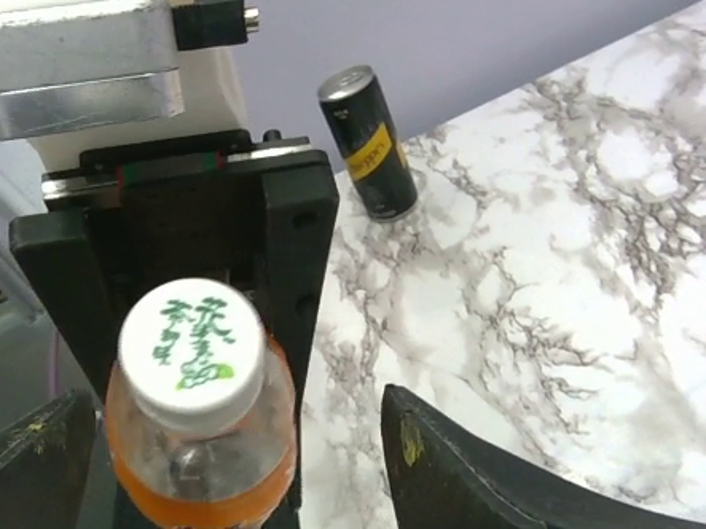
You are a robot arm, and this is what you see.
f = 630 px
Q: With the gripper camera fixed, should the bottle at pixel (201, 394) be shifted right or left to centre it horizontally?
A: Right.
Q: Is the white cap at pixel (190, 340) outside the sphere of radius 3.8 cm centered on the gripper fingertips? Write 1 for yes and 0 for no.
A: 0
